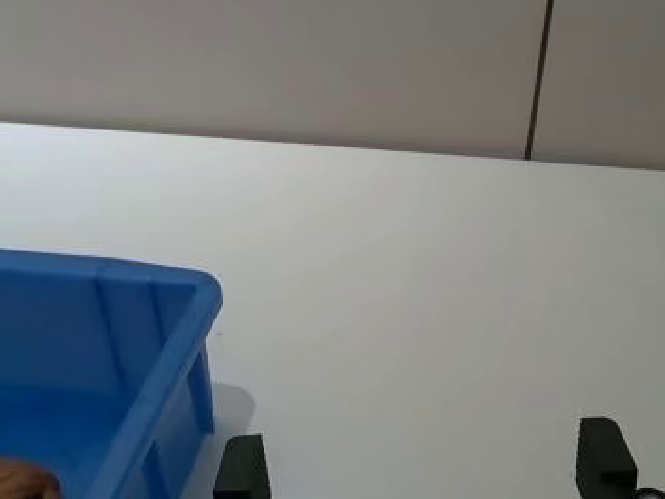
Pixel [327, 479] is how far from the camera? 32.4 centimeters
How far does pixel [157, 303] lie from the point of view of this shot? 32.1 centimeters
Assess if pixel [178, 395] is at a larger distance from the camera than pixel [167, 36]. Answer yes or no. no
how far away is pixel [475, 477] from pixel [167, 36] 38.7 centimeters
Estimate the real-world distance between pixel [157, 303] and pixel [178, 395]. 4.3 centimeters
Depth to pixel [17, 314], please. 33.9 centimeters
